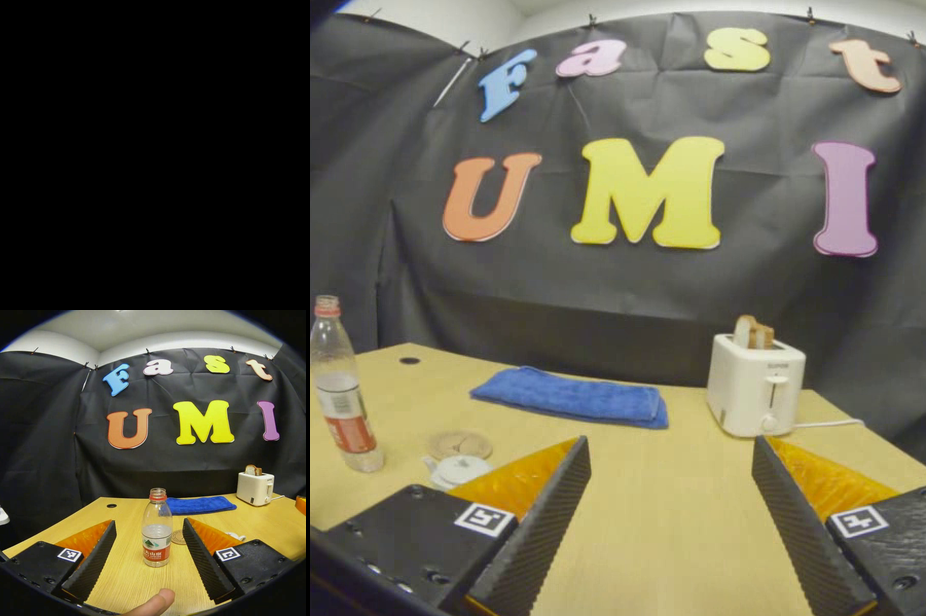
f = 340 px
Prompt: Work out whether the tabletop @ 654,533 or the spot at 534,174 is the more distant one.
Response: spot at 534,174

Prompt: Work out whether the spot at 446,173 or the spot at 653,416 is the more distant one.
Response: spot at 446,173

Prompt: Work out whether the spot at 634,145 or the spot at 731,367 is the more distant one.
Response: spot at 634,145

Prompt: Work out whether the spot at 678,299 or the spot at 829,480 is the more distant one.
Response: spot at 678,299

Prompt: How much is the distance from the spot at 634,145 to the tabletop @ 654,533? Answer in m. Digits only.
Response: 0.889

Prompt: What is the Euclidean distance between the spot at 829,480 and the spot at 534,174? Answer in m. Digits only.
Response: 0.958

